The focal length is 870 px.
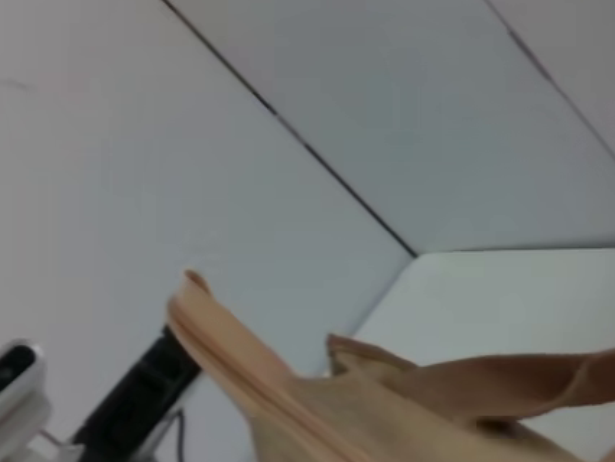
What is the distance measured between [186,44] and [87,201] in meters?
0.192

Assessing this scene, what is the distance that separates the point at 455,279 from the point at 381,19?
0.296 meters

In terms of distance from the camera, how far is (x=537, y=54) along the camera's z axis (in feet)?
1.925

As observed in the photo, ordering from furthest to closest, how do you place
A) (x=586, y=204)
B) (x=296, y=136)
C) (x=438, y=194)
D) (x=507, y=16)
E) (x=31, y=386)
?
(x=296, y=136), (x=438, y=194), (x=586, y=204), (x=507, y=16), (x=31, y=386)

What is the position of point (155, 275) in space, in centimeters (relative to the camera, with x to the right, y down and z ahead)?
(-15.4, 4.5, 90.4)

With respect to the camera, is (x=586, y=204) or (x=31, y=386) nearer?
(x=31, y=386)

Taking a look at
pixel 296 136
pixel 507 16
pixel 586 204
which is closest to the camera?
pixel 507 16

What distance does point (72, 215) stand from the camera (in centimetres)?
87.8

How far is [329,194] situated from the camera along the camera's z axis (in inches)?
38.25

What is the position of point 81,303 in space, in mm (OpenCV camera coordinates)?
(-221, 72, 879)

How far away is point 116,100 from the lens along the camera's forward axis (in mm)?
894

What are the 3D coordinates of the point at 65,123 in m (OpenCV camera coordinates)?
(-0.234, -0.104, 0.878)

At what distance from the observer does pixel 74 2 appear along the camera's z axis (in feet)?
2.895

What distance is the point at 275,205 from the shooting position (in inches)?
37.39

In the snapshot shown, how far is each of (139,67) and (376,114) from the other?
25.7cm

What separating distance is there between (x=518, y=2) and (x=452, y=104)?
0.497 feet

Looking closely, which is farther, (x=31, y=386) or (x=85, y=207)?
(x=85, y=207)

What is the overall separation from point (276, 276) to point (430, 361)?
22.9 cm

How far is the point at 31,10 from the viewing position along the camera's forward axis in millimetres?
868

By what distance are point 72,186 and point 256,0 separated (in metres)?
0.257

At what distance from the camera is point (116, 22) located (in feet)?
2.941

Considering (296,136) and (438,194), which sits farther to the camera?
(296,136)

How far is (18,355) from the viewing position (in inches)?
19.05
